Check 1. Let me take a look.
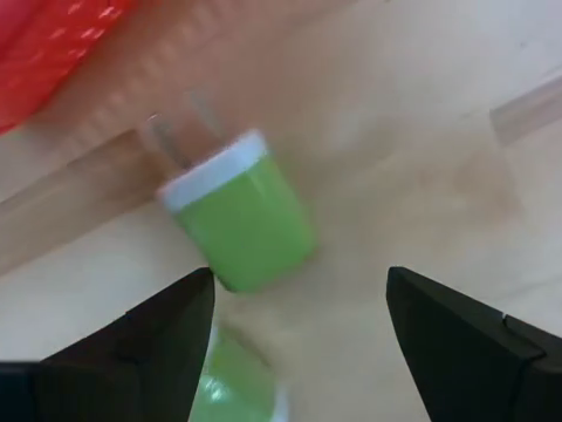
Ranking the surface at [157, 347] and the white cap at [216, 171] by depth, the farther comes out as the white cap at [216, 171].
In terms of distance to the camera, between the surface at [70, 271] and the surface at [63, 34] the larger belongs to the surface at [70, 271].
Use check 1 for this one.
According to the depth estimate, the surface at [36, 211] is 4.8in from the camera.
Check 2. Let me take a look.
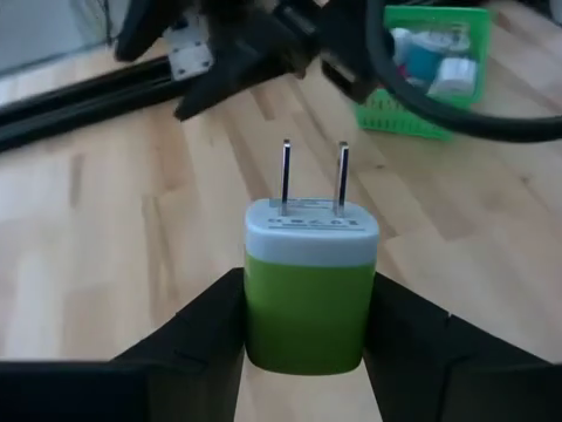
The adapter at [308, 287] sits 3.1in from the camera.
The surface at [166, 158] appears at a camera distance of 15.7in.
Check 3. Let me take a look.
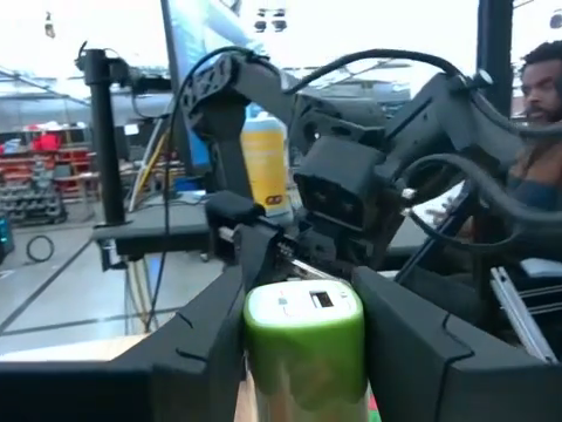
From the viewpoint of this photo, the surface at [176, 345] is 2.4in away.
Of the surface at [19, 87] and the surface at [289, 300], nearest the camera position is the surface at [289, 300].
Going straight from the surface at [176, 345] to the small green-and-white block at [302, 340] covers 1.2in.
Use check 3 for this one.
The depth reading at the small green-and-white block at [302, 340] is 3.3in.
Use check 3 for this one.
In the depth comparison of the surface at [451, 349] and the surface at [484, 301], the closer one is the surface at [451, 349].
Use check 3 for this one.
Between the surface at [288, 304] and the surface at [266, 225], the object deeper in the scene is the surface at [266, 225].
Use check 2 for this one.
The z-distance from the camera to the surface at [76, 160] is 16.4in.
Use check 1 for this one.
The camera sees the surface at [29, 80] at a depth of 3.3in.
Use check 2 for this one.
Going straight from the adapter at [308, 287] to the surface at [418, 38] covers 14.4in.
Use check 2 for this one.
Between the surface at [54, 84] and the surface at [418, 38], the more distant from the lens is the surface at [54, 84].
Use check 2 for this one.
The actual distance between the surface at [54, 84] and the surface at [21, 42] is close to 110.8in.
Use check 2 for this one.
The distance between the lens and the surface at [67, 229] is 14.0in.
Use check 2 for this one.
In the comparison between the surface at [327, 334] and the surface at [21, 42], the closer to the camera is the surface at [327, 334].
